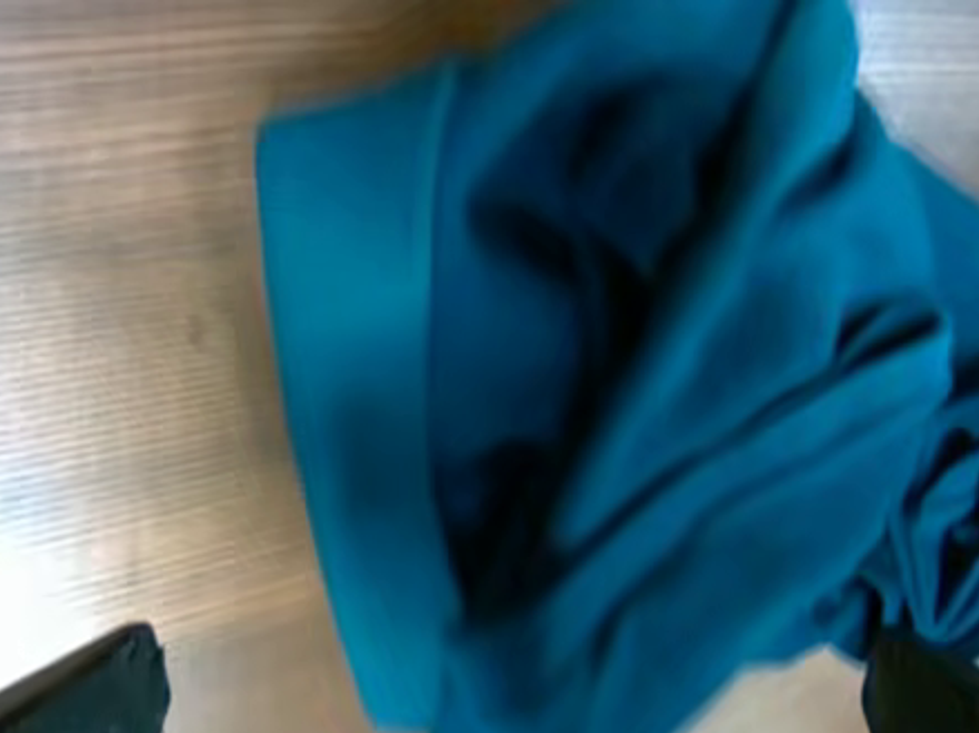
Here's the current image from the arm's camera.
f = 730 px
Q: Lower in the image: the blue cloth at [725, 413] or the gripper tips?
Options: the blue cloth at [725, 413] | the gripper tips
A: the gripper tips
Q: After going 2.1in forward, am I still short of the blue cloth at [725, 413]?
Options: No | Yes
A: Yes
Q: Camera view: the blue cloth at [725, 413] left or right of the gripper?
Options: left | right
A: right
